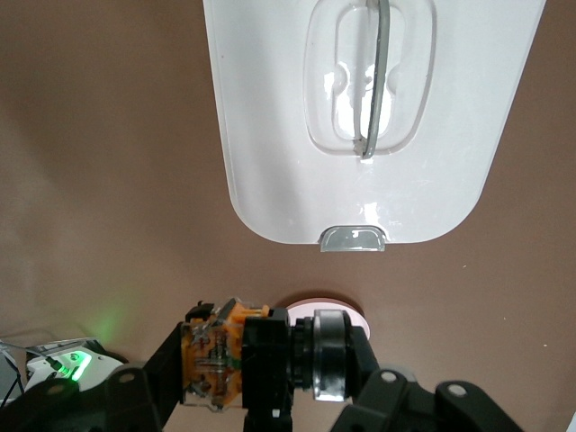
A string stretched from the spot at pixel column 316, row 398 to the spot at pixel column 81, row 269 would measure 577 mm.
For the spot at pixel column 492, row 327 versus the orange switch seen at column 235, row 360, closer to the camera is the orange switch seen at column 235, row 360.
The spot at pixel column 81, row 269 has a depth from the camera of 579 mm.
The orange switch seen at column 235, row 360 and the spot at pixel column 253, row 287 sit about 472 mm from each other.
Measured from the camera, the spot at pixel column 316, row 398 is 129 mm away.
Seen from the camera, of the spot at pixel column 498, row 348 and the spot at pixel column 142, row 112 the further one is the spot at pixel column 498, row 348.
